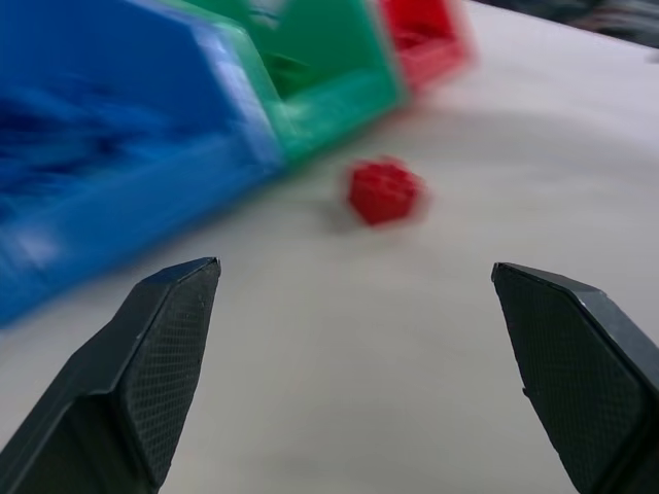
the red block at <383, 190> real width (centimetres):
4.0
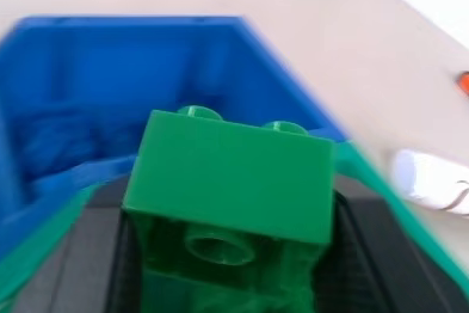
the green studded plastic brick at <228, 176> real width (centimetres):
3.2
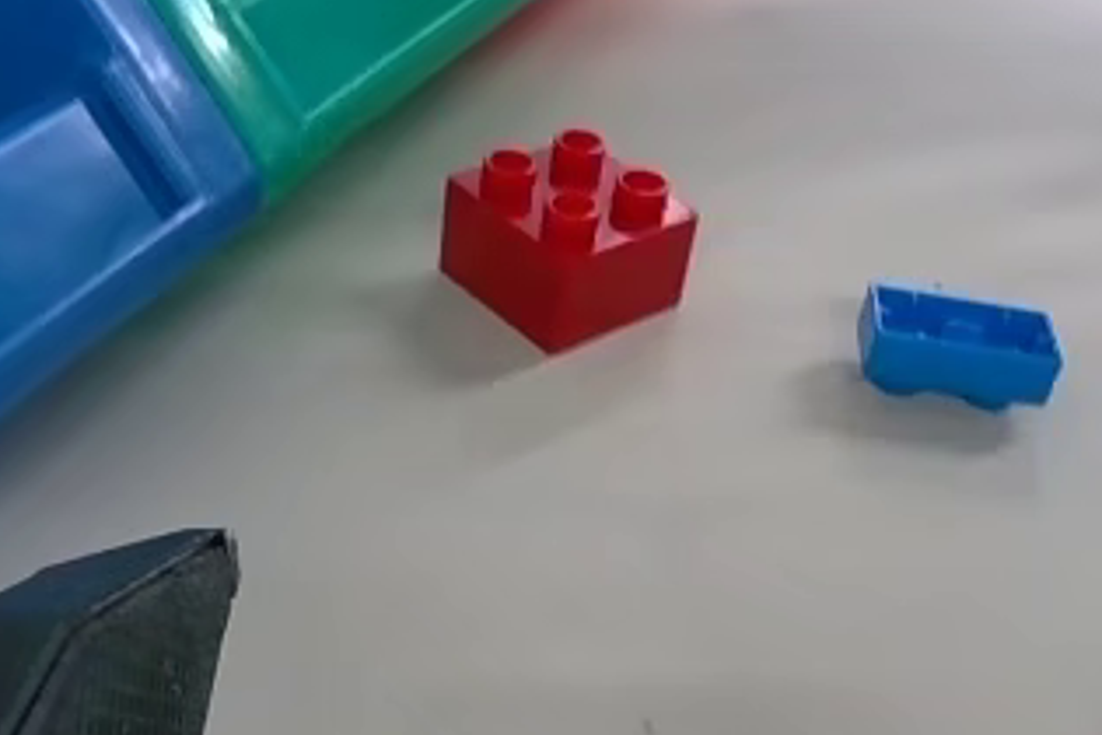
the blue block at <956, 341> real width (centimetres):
1.6
